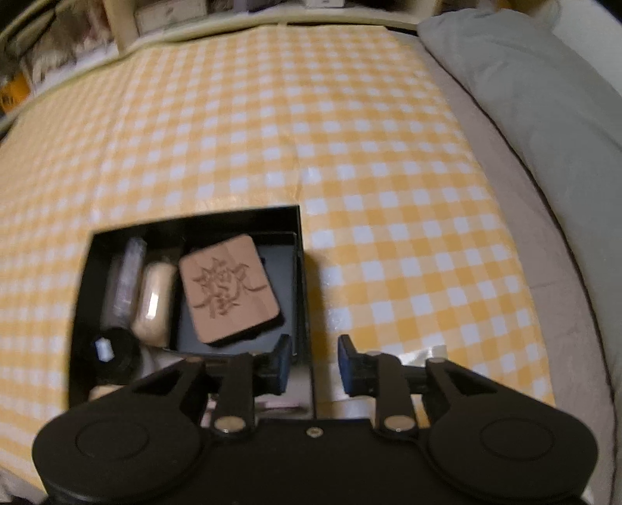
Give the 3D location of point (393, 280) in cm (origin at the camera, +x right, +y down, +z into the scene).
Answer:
(6.9, 1.0, 25.9)

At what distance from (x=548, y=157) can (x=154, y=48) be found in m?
0.71

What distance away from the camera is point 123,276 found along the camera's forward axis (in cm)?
19.2

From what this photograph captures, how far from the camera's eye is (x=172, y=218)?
0.676 ft

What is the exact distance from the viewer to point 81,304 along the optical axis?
0.595 feet

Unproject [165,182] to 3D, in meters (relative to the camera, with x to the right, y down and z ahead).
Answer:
(-0.177, -0.101, 0.293)

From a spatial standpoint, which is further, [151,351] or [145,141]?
[145,141]

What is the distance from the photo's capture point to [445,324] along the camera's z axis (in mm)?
241

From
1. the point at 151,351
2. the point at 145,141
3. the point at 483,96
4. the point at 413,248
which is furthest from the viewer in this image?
the point at 483,96

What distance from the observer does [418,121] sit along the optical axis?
1.126 ft

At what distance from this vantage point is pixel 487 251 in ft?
0.90

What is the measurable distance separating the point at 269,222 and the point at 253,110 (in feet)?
0.69

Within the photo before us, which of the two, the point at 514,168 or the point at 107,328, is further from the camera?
the point at 514,168

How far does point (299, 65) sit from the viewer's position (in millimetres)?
372

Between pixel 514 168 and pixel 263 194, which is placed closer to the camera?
pixel 263 194

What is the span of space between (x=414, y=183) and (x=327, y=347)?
0.657 feet

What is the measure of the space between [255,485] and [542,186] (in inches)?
17.79

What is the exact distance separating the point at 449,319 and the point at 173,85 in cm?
50.4

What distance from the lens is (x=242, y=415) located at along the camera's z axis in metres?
0.06

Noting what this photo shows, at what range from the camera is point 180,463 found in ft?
0.12

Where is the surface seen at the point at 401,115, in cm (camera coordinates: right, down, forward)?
(11.4, -21.1, 34.4)

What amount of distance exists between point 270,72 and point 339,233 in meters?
0.29

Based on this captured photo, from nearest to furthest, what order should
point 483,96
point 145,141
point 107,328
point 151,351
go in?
point 107,328 < point 151,351 < point 145,141 < point 483,96
